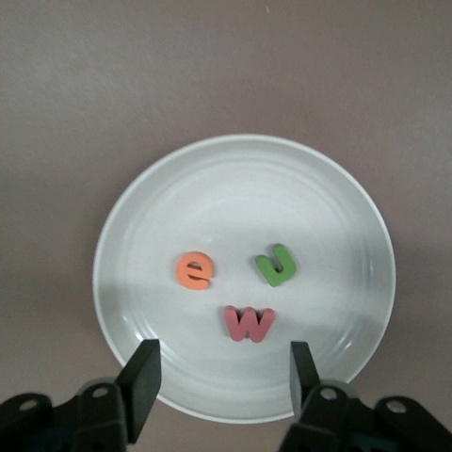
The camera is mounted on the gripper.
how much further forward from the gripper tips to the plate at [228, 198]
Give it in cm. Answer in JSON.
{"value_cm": 9.3}
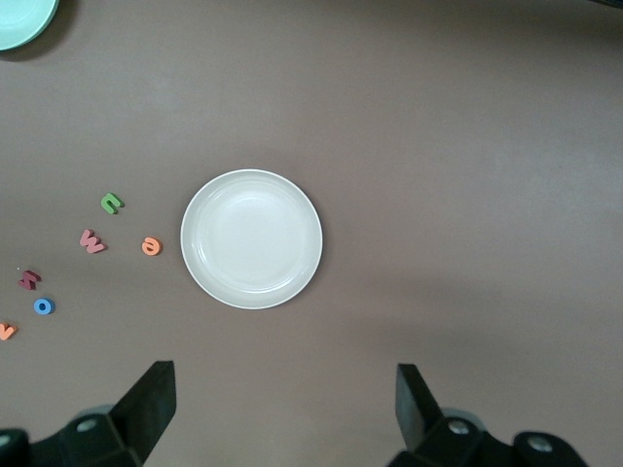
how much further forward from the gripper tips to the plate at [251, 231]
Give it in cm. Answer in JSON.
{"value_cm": 38.6}
